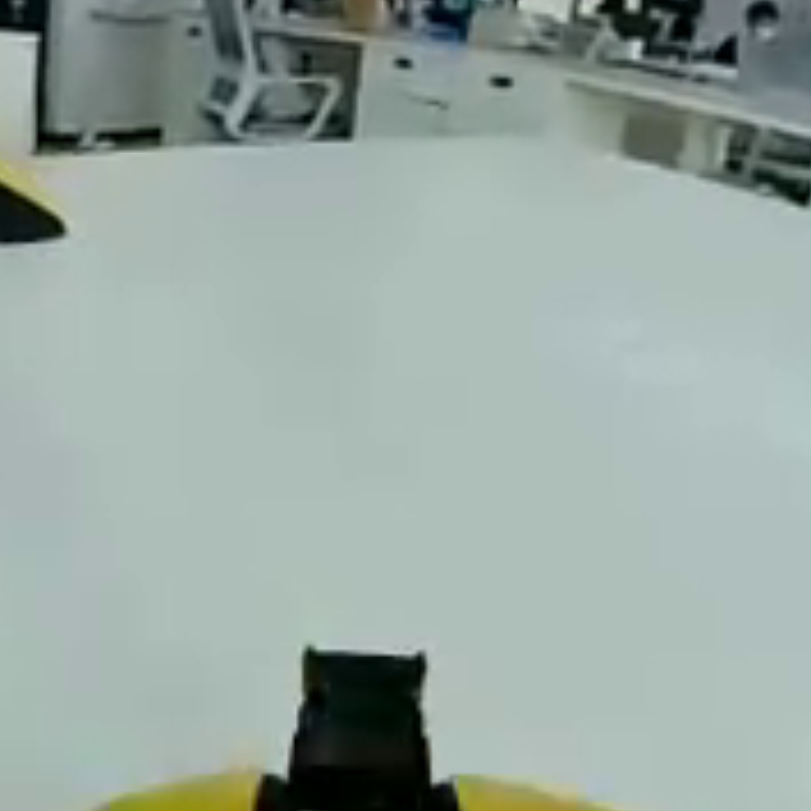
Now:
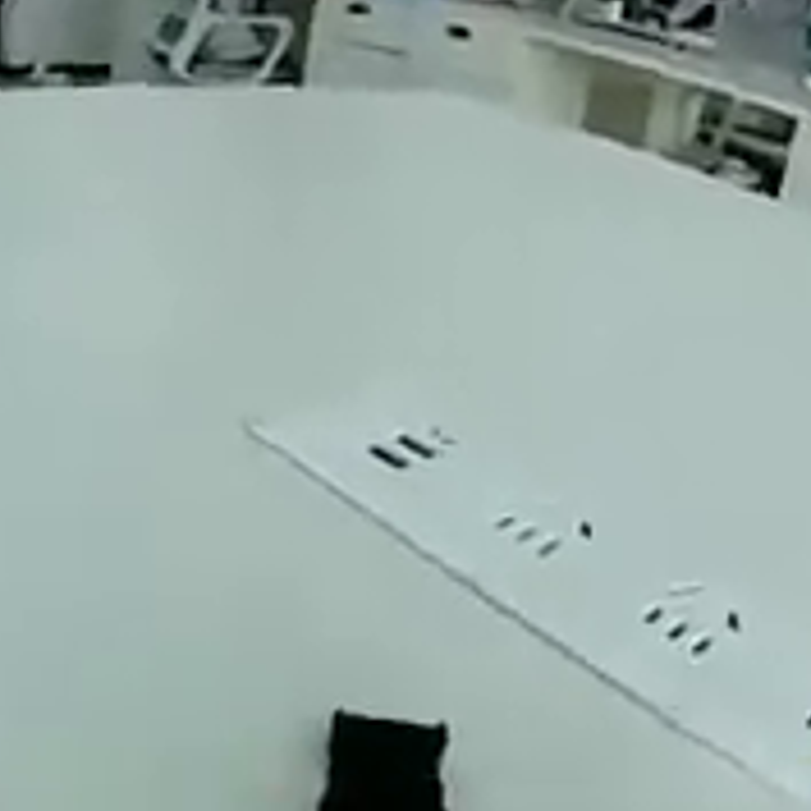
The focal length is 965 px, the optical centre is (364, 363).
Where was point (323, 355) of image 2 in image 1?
[556, 306]
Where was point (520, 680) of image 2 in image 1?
[732, 437]
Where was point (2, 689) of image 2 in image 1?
[492, 442]
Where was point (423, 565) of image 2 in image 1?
[665, 395]
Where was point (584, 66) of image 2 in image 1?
[619, 105]
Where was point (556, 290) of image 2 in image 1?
[677, 271]
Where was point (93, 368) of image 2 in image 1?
[429, 313]
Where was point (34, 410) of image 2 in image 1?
[411, 333]
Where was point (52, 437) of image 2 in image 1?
[433, 345]
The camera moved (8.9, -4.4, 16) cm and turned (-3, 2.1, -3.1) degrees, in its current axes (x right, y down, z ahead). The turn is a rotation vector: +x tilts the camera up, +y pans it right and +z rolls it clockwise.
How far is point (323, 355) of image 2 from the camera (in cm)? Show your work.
Same point in image 1: (556, 306)
Lens distortion: small
Corrected for the turn = (556, 306) rotated by (3, -2.1, 3.1) degrees = (524, 265)
Parallax in x = 524 - 323 = 201 px
Pixels from centre = 524 - 364 = 160 px
Depth = (focal length * move right - pixels from centre * move ahead) / parallax = (965 * 8.9 - 160 * 16) / 201 = (8588.5 - 2560) / 201 = 6028.5 / 201 = 30.0 cm
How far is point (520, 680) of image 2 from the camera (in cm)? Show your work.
Same point in image 1: (732, 437)
Lens distortion: too large to triangulate
Depth by eye ≈ 17.3 cm
